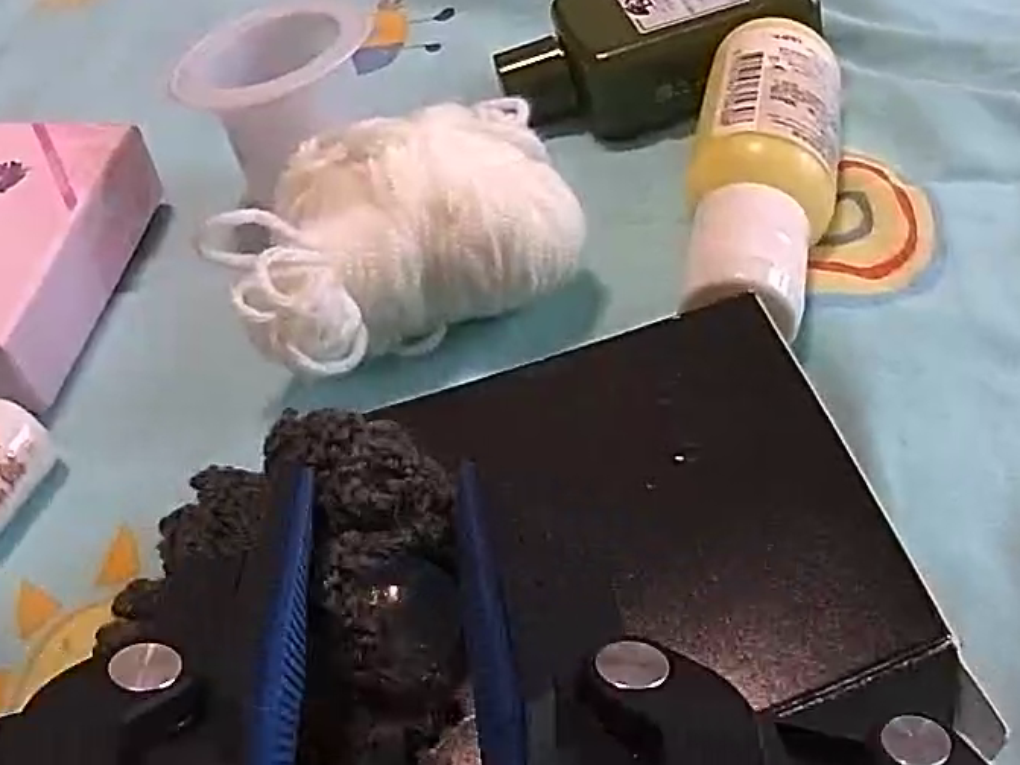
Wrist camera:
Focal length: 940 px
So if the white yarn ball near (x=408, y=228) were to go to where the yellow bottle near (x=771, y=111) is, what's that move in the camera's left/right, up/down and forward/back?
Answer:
Right 2.9 inches / up 1.0 inches / forward 0.4 inches
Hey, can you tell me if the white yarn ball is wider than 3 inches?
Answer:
No
